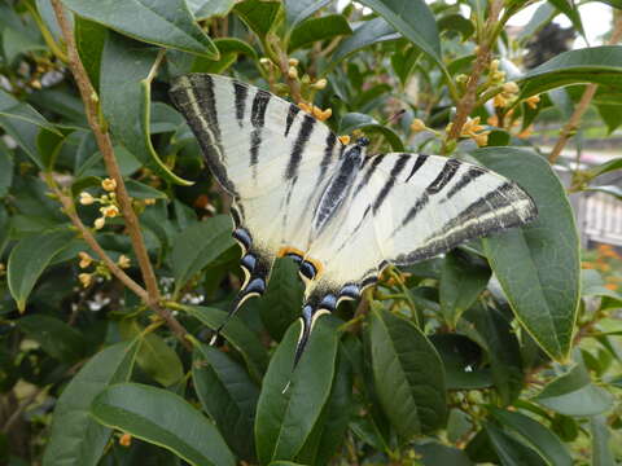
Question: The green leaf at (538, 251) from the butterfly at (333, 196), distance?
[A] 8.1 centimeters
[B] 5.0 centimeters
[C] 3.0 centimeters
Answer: B

